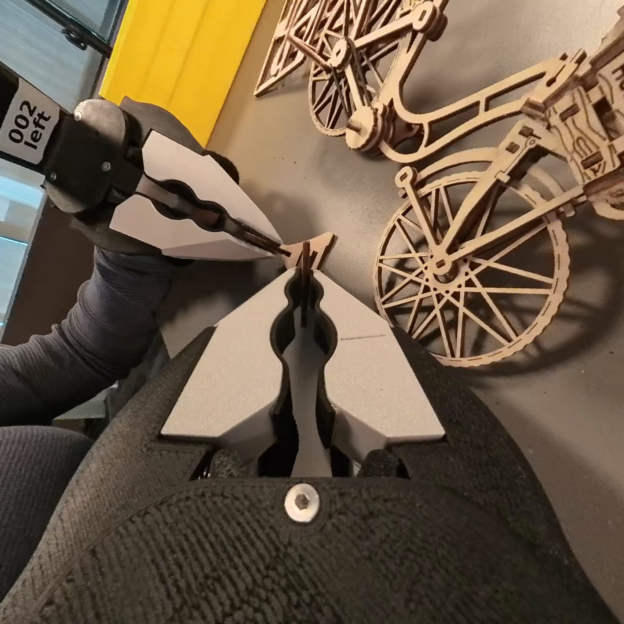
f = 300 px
Prompt: Camera-to-point (622, 539) range, in inches?
Response: About 3 inches.

Prompt: Camera-to-point (26, 62) range, in inches?
Response: About 67 inches.

Prompt: Camera-to-point (380, 105) range, in inches?
Response: About 5 inches.

Prompt: Camera-to-point (385, 45) range, in inches?
Response: About 5 inches.

Prompt: Camera-to-point (463, 318) range, in inches?
Response: About 4 inches.

Prompt: Point (310, 608) nearer to the lens than point (572, 128)?
Response: Yes.

Prompt: From point (26, 62), how far is point (572, 128), in inches?
Response: About 114 inches.

Prompt: How far from point (380, 105) is point (622, 539), in inches?
Response: About 6 inches.

